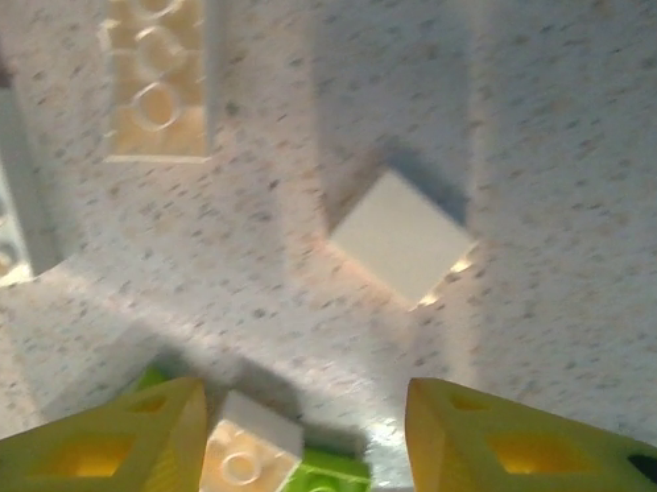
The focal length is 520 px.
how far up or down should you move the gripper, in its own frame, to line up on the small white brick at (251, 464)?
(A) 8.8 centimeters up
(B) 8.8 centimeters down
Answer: B
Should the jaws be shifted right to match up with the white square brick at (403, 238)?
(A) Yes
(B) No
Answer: A
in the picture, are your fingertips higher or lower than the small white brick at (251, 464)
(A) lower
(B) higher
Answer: B
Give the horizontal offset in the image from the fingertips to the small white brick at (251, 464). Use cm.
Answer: 1.8 centimeters to the left
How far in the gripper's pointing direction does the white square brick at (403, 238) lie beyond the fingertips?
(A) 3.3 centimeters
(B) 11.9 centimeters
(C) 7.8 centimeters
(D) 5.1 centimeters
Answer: C
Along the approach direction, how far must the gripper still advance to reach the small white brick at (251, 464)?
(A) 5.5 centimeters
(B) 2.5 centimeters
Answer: A
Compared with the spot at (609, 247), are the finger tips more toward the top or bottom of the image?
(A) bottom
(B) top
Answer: A
